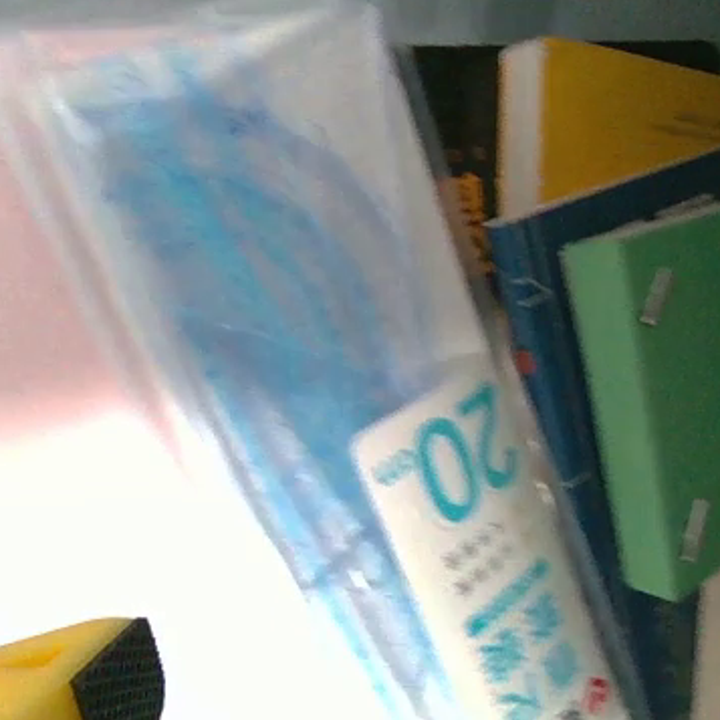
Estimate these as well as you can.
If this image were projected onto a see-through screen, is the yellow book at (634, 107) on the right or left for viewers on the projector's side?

right

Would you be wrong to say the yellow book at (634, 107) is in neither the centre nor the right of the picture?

yes

